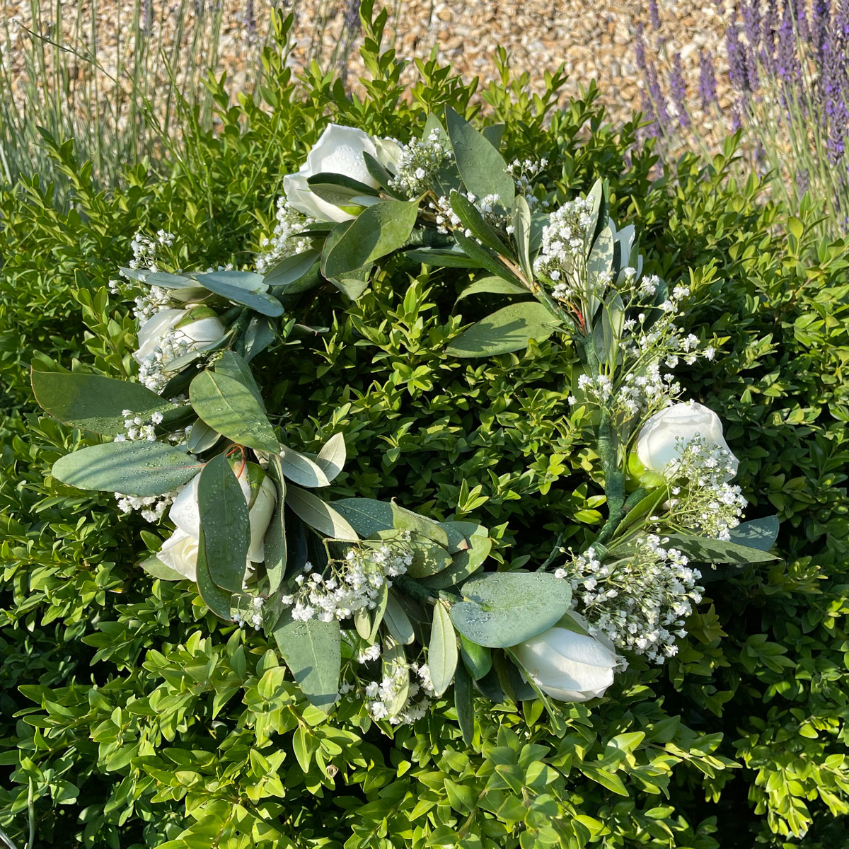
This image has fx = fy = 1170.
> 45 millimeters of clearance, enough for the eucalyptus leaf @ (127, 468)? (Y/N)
Y
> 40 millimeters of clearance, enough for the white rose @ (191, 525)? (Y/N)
N
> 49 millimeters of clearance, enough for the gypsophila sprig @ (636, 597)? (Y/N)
N
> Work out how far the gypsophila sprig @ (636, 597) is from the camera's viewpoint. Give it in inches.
25.3 inches
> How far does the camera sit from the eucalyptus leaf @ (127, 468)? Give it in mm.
631 millimeters
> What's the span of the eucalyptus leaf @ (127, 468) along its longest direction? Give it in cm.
8.0 centimeters
